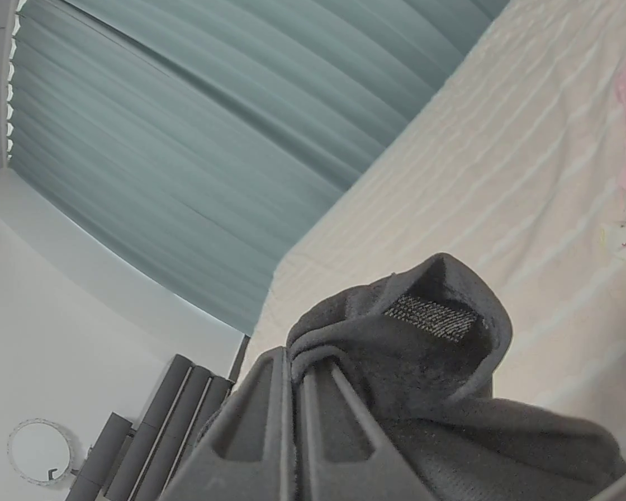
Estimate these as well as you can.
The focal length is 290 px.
How far away from the viewer does point x=157, y=144 sit? Roughly is fine.
Answer: 1.5 m
Which object lies further away from the lens, point x=126, y=198 or point x=307, y=283?
Answer: point x=126, y=198
What is the depth value of point x=113, y=140? Roughly is fine.
Answer: 1.5 m
Does point x=113, y=248 appear closer to the camera than point x=512, y=158 in this picture?
Answer: no
What's the range from the camera to point x=184, y=229? Roughly is fine.
Answer: 1.9 m
how far is it point x=113, y=248 to point x=512, y=158
Roughly is fine.
Answer: 2.7 m
How far does point x=184, y=229 sit from point x=126, y=198? Roughly is fine.
Answer: 0.5 m
